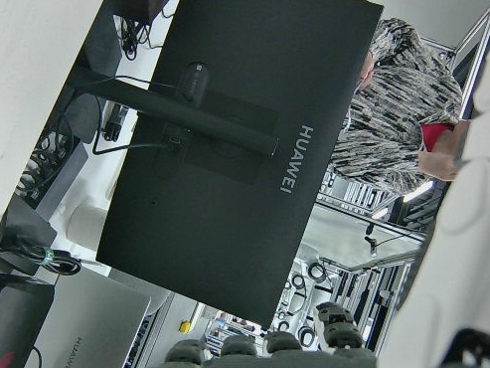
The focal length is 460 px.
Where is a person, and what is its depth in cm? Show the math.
Pixel: (402, 93)
Endpoints: (384, 189), (433, 52)
Size in pixels = √((433 - 384)² + (189 - 52)²) = 145 px
Real size ≈ 43.5 cm
Distance from the camera = focal length × real size / size in pixels = 460 × 43.5 / 145 = 138.0 cm
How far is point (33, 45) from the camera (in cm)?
47.6
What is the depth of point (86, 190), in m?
0.91
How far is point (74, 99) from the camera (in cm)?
68.7
